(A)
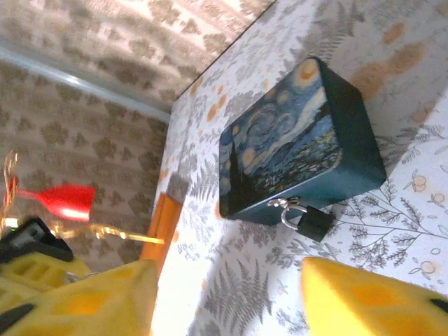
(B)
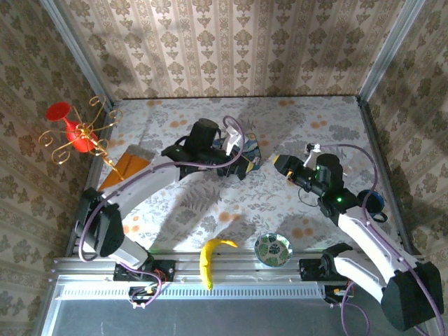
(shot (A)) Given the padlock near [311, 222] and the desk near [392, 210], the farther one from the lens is the padlock.
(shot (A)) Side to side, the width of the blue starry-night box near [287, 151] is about 190 millimetres.
